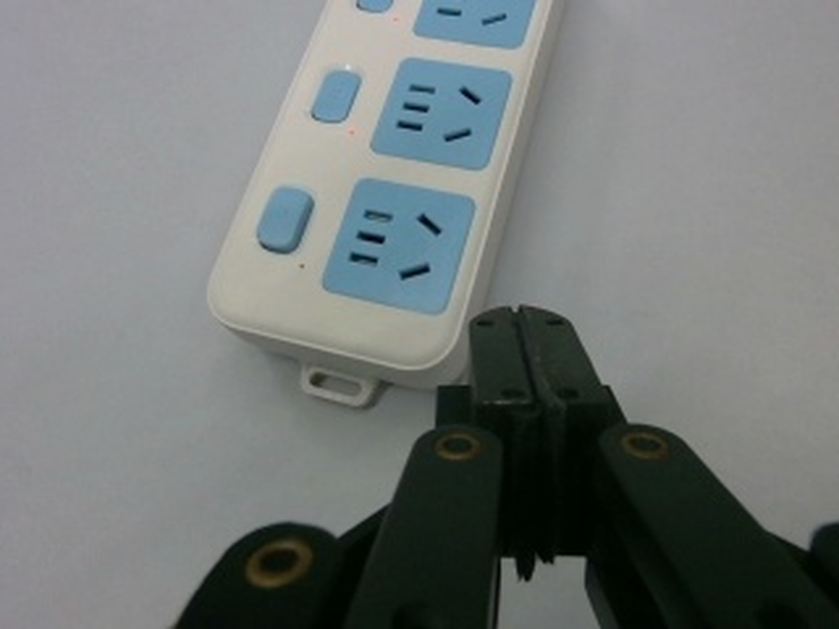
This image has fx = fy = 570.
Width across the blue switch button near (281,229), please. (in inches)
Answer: 0.5 inches.
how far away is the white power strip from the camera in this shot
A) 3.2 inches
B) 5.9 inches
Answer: B
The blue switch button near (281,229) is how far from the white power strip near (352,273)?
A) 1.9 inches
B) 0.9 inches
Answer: B
